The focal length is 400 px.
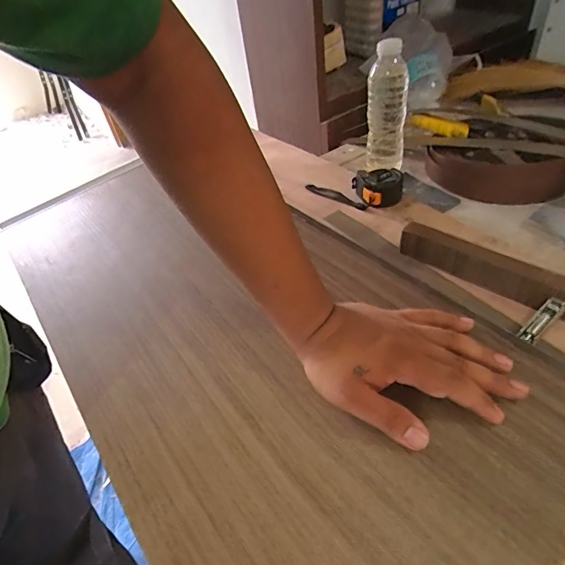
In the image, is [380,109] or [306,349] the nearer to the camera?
[306,349]

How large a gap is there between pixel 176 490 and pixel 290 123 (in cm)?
77.2

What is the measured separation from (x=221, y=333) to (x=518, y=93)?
2.211 feet

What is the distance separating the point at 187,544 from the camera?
0.275 m

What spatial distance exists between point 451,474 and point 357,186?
1.261 feet

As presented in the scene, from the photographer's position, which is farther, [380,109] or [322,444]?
[380,109]

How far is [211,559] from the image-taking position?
0.266 meters

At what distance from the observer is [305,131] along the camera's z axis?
0.846 metres

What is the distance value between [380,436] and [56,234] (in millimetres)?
536

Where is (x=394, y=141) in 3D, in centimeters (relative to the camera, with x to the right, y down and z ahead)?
(16.7, -21.0, 59.3)

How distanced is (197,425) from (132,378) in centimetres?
8.8

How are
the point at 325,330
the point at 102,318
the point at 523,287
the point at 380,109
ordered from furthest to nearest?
the point at 380,109 → the point at 102,318 → the point at 523,287 → the point at 325,330

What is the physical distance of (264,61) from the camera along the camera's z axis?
2.750ft

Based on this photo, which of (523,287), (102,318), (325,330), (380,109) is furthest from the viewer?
(380,109)

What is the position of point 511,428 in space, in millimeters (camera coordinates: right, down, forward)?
(168, 107, 291)

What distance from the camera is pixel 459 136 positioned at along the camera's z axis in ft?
1.992

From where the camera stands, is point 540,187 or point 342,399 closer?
point 342,399

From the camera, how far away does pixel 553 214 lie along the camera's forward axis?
1.605 feet

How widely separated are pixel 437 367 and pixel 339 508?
12.1cm

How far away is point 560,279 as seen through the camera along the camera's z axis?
1.239 feet

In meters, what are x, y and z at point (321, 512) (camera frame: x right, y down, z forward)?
(0.027, 0.159, 0.275)

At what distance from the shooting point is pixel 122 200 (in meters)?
0.617

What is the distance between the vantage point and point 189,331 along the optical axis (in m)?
0.404
